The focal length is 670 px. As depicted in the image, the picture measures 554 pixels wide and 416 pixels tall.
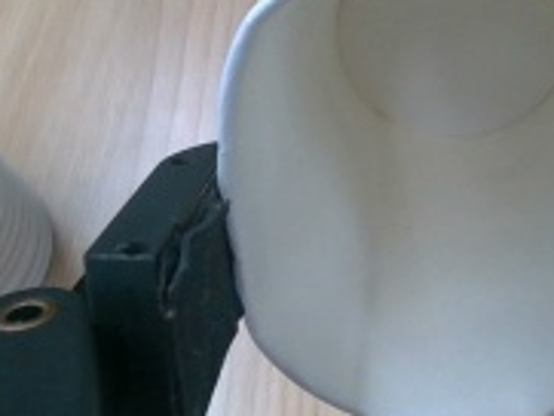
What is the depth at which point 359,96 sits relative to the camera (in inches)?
6.32

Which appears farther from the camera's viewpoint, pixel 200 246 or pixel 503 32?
pixel 503 32

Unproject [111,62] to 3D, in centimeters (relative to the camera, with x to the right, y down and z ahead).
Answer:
(-6.8, -6.1, 29.1)

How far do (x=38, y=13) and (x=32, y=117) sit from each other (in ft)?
0.177

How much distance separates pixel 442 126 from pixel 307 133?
46 millimetres

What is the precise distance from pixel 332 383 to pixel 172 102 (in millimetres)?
193

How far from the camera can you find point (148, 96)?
281 millimetres

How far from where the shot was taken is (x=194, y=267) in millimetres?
86

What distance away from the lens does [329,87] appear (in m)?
0.145

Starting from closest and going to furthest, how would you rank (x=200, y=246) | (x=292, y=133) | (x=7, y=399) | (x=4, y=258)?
(x=7, y=399), (x=200, y=246), (x=292, y=133), (x=4, y=258)

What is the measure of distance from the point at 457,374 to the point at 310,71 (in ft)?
0.208

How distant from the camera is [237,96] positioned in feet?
0.307

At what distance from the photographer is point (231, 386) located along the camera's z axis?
0.748ft

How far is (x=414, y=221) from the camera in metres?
0.139

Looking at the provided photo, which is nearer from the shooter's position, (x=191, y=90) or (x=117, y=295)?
(x=117, y=295)

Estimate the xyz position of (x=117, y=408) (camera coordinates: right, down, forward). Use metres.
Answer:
(-0.019, 0.024, 0.084)

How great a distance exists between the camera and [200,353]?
89 mm

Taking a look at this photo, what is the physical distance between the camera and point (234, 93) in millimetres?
92

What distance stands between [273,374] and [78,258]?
84 millimetres

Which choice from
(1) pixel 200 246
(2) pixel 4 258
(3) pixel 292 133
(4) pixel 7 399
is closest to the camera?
(4) pixel 7 399

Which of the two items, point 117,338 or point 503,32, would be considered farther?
point 503,32

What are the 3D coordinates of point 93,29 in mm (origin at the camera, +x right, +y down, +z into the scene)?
(-77, -77, 299)

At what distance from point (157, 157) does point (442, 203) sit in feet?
0.500
